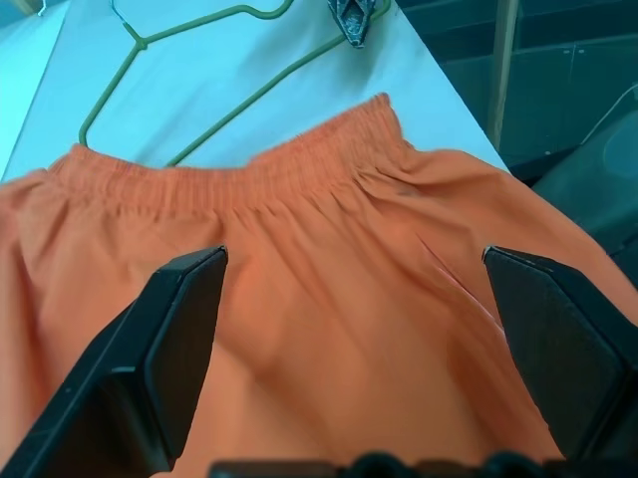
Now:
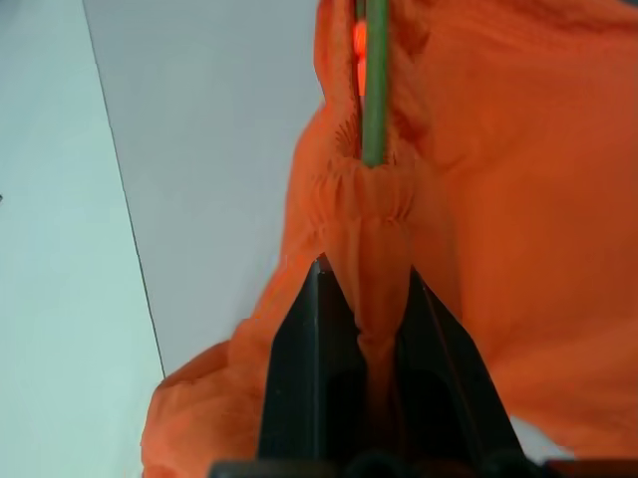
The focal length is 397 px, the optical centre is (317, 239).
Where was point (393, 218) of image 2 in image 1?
moved
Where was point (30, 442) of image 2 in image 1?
out of view
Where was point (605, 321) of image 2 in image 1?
out of view
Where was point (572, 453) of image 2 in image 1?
out of view
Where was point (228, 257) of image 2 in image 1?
hidden
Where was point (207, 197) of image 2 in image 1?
hidden
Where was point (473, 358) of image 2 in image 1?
on the gripper
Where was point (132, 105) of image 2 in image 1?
[40, 147]
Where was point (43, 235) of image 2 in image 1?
out of view
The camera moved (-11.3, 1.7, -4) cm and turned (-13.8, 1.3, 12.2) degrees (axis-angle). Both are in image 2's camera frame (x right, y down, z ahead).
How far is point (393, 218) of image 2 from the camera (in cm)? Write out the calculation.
Match in image 1: it moved, so can't triangulate
Depth by eye ~ 6.8 cm
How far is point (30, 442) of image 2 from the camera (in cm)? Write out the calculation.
Match in image 1: out of view, so can't triangulate
Depth by eye ~ 32.7 cm
